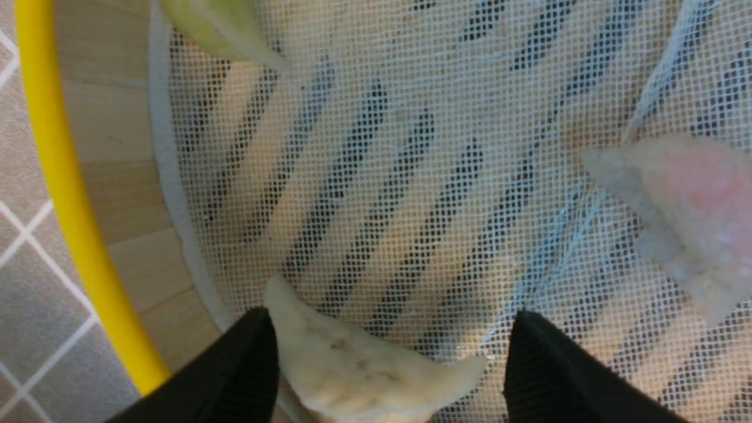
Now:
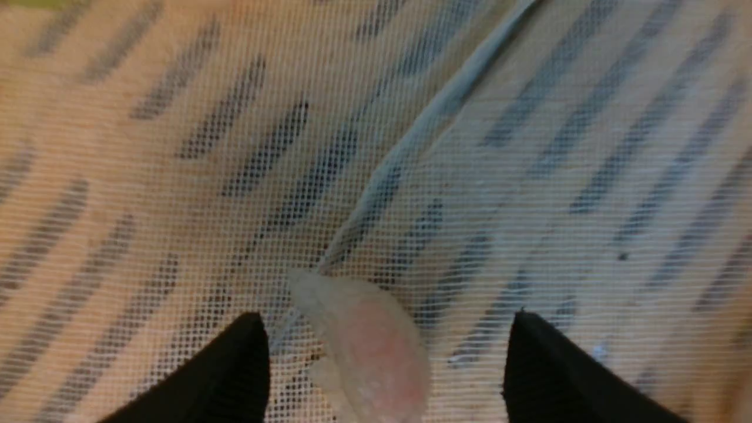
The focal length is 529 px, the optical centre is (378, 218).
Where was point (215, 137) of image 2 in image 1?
[497, 11]
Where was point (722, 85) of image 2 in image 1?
out of view
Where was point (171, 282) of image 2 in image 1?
[479, 165]
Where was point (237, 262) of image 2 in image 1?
[540, 135]
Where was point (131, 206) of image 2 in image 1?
[431, 98]
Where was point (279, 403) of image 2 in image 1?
[605, 271]
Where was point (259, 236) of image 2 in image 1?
[560, 103]
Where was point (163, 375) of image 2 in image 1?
[484, 257]
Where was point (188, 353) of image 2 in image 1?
[504, 234]
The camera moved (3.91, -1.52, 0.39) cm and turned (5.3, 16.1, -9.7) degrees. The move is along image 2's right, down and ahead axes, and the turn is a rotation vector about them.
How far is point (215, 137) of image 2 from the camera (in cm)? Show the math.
In image 1: (497, 11)
Lens distortion: small
Without the rotation = (497, 11) rotated by (-5.3, -16.1, 9.7) degrees = (373, 80)
Disparity in x = 373 - 215 = 158 px
Pixels from centre = 373 - 378 = -5 px
Depth = (focal length * move right - pixels from centre * move ahead) / disparity = (529 * 3.91 - (-5) * 0.39) / 158 = (2068.39 - (-1.95)) / 158 = 2070.34 / 158 = 13.1 cm
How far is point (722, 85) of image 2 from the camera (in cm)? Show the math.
In image 1: out of view, so can't triangulate
Estimated depth ≈ 14.0 cm
